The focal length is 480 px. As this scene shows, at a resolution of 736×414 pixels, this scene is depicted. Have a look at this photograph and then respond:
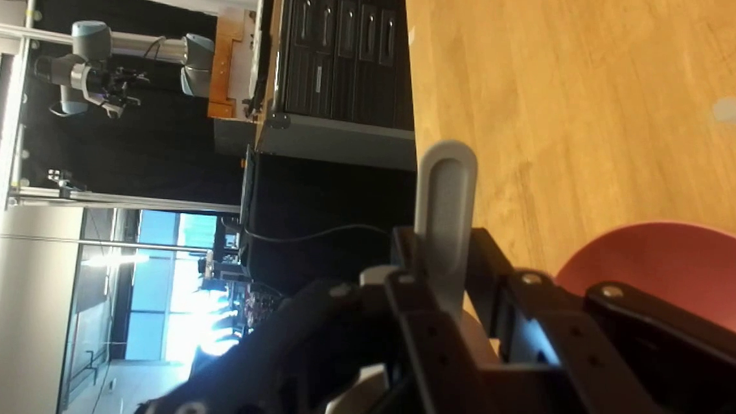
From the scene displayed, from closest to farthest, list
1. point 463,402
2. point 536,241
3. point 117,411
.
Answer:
point 463,402, point 536,241, point 117,411

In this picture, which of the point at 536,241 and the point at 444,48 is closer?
the point at 536,241

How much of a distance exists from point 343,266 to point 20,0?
12.262 ft

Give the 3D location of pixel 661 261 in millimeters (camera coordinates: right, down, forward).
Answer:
(131, 24, 217)

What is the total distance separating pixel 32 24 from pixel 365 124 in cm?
205.0

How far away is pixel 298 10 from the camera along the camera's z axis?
1.57 meters

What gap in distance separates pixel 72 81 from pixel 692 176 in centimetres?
157.9

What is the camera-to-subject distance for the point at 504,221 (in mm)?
426

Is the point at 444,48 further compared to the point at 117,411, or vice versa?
the point at 117,411

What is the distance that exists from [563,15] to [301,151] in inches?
60.85

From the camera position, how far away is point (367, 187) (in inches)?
79.32

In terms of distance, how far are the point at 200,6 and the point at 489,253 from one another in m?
2.83

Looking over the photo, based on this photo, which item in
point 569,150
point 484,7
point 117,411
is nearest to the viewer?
point 569,150

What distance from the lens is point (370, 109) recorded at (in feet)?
5.32

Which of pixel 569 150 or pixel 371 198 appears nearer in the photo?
pixel 569 150

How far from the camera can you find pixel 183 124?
2493 millimetres

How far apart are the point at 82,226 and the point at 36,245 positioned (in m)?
0.38

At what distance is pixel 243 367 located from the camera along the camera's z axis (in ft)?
0.30

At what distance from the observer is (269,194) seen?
1.90m

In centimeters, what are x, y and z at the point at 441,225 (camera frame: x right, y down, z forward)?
(2.5, 0.6, 16.2)

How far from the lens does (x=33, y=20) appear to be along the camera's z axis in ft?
8.00

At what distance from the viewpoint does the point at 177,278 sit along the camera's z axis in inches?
200.78

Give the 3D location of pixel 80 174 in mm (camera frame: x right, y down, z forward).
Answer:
(-1472, -166, 2389)
